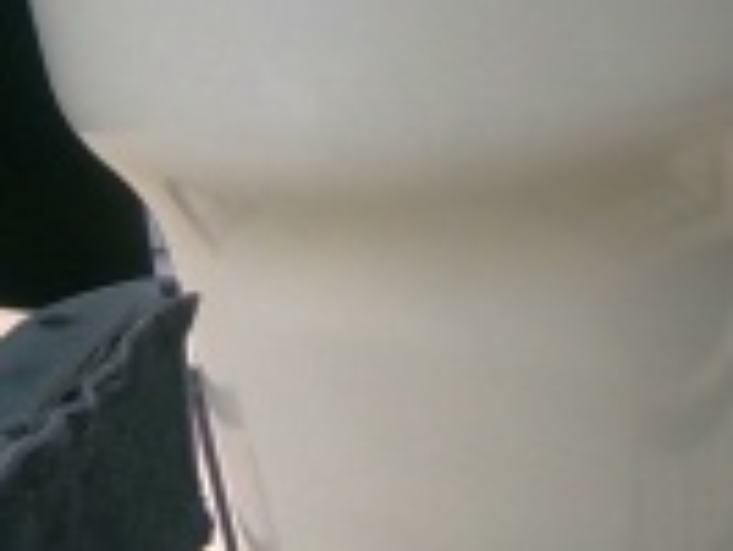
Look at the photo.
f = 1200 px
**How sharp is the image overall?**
Blurry and low in detail.

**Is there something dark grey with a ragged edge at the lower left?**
Yes, a dark grey, rough-edged shape sits at the lower left.

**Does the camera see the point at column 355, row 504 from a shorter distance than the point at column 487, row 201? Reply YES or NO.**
NO

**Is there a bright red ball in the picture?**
No, there isn't.

